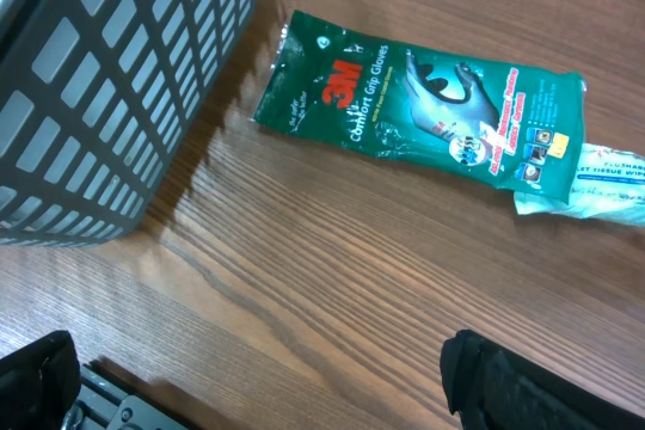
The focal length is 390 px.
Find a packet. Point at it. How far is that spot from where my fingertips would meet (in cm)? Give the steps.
Where the fingertips would meet: at (262, 353), depth: about 9.5 cm
Packet: at (468, 115), depth: about 37.2 cm
Forward = object depth - fingertip depth = 37.2 - 9.5 = 27.7 cm
Right of the fingertips: about 19.7 cm
Down from the fingertips: about -13.2 cm
Total distance = sqrt(forward^2 + right^2 + down^2) = sqrt(27.7^2 + 19.7^2 + (-13.2)^2) = 36.5 cm
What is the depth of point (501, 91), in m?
0.375
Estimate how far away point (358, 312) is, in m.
0.362
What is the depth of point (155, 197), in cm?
39.1
